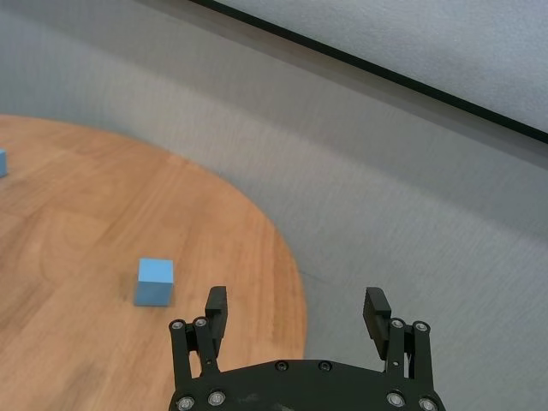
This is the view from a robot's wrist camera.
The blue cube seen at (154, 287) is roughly 0.029 m across.
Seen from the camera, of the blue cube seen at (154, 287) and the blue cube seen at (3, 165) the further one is the blue cube seen at (3, 165).
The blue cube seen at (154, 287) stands 0.031 m high.
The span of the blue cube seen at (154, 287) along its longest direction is 0.041 m.
